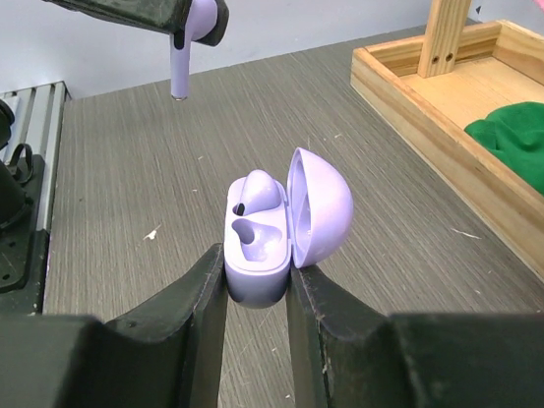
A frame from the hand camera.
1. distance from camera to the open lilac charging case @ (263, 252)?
About 119 millimeters.
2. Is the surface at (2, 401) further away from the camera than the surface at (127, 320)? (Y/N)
N
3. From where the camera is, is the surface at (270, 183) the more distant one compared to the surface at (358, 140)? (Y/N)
N
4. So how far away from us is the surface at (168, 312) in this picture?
Close to 82 millimeters.
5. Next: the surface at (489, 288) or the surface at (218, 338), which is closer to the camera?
It looks like the surface at (218, 338) is nearer.
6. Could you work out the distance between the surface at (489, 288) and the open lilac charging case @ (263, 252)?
My estimate is 266 millimeters.
